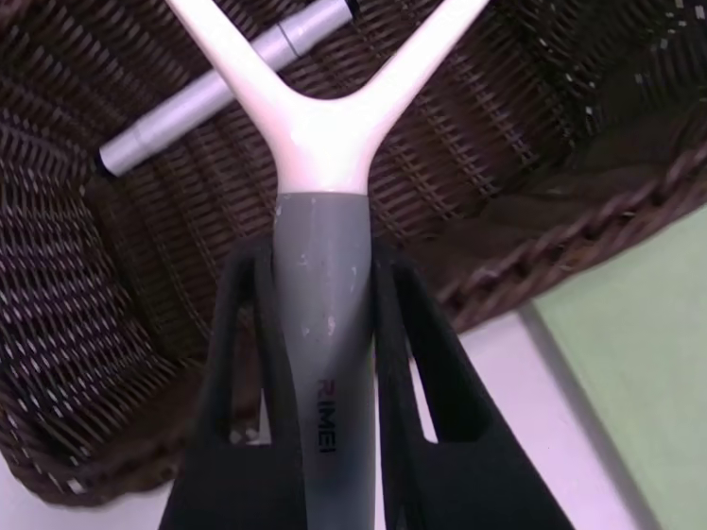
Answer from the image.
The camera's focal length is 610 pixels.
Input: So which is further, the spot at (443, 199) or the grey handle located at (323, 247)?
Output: spot at (443, 199)
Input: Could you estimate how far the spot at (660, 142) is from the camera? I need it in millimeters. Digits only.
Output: 208
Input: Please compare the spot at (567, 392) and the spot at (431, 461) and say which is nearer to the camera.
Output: spot at (431, 461)
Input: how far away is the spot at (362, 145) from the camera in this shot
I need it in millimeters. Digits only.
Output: 118
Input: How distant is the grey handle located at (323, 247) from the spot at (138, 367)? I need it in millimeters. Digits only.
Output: 200
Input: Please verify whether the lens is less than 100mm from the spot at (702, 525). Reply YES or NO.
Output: NO.
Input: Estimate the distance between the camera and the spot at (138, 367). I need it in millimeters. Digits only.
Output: 280
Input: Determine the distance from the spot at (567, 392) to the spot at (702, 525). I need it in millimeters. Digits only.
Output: 71
